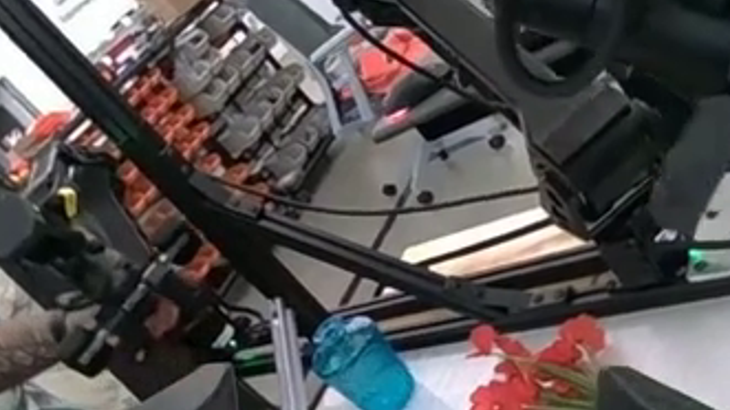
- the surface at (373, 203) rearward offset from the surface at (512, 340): 117 inches.
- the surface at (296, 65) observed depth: 182 inches.
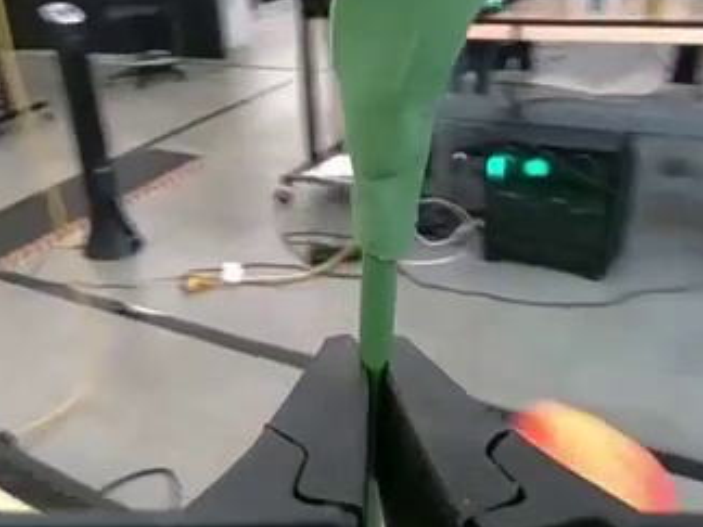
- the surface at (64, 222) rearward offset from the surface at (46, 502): 94 inches.
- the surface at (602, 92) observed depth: 112 inches.
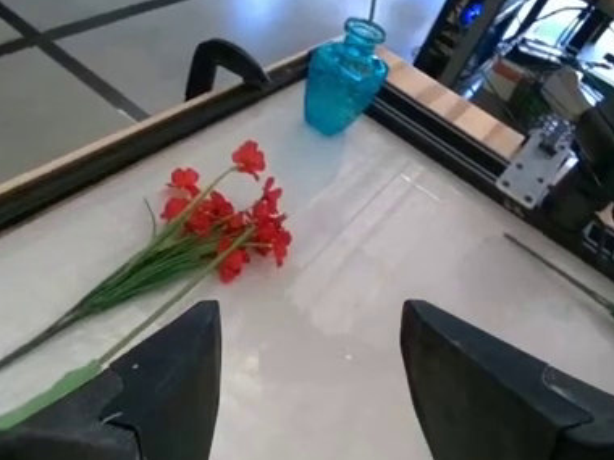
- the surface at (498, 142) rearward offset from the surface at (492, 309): 8 inches.
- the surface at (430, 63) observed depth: 102 inches.
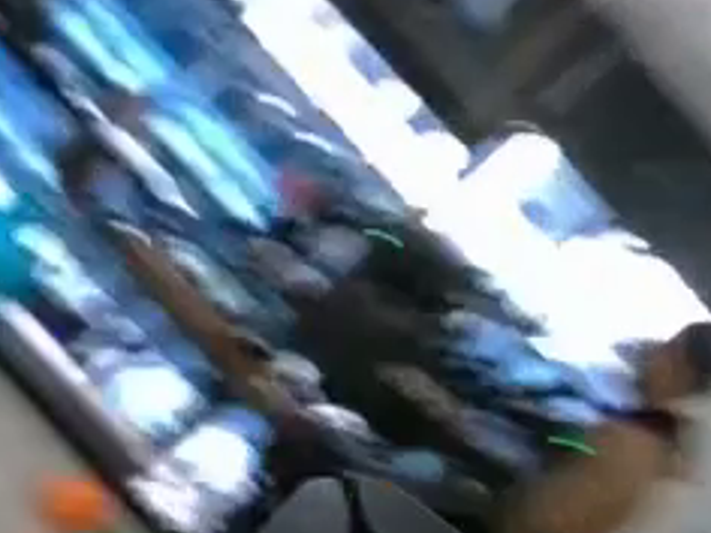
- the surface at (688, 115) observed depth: 201 inches.
